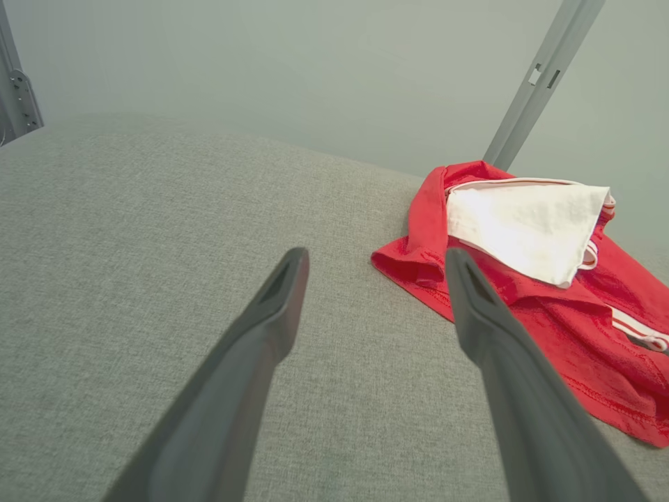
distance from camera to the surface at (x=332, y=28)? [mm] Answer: ~550 mm
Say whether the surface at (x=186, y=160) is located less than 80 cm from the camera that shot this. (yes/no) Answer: Yes
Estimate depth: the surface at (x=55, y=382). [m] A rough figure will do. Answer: ~0.17 m
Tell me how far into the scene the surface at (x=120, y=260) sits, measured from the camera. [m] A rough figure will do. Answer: ~0.23 m
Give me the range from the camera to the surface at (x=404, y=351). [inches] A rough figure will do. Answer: ~9 in
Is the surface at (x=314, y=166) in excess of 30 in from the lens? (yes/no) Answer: No
